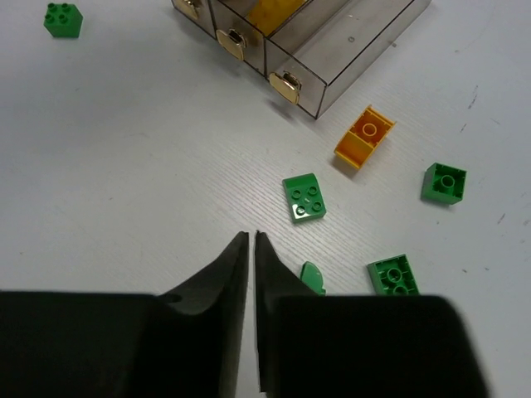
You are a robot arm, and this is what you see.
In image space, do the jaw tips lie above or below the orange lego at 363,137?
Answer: Below.
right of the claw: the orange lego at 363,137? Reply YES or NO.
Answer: YES
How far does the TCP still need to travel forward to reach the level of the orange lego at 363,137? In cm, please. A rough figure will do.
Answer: About 17 centimeters.
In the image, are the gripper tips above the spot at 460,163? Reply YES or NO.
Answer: NO.
